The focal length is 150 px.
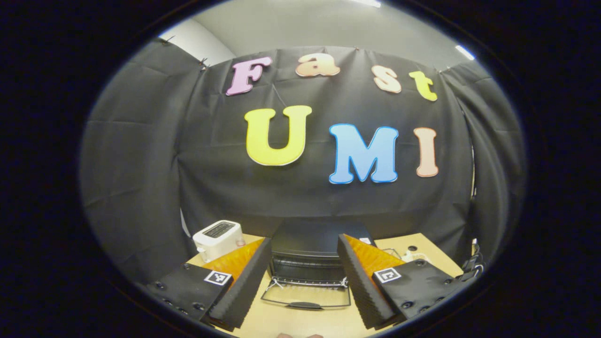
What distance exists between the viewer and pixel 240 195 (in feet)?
2.462

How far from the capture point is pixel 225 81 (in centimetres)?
71.6

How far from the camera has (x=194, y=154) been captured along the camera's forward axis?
74.5 centimetres

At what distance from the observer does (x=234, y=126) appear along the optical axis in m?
0.724

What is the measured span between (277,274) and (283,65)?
1173mm

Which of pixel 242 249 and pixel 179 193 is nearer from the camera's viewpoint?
pixel 242 249

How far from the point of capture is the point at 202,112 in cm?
73.3

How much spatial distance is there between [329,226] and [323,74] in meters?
0.853

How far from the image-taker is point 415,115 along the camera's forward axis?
0.600 m

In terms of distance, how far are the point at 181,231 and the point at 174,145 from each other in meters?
0.643

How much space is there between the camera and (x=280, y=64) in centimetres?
67.4

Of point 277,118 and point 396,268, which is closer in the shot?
point 396,268

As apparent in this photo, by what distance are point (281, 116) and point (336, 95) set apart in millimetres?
308

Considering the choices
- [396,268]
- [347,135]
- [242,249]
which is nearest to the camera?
[396,268]

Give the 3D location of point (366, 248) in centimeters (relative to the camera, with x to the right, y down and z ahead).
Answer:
(5.7, 7.5, 10.6)

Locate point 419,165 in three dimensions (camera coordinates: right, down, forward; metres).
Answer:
(0.636, -0.046, 0.625)

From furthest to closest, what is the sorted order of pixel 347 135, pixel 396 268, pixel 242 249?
pixel 347 135 → pixel 242 249 → pixel 396 268

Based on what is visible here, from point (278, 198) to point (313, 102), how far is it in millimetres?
578

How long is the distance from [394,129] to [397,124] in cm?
4.7

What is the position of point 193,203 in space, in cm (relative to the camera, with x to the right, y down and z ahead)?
(-73.0, 24.1, 80.5)

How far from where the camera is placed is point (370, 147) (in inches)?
25.70

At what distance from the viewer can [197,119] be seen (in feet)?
2.406

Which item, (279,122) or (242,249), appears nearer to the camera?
(242,249)
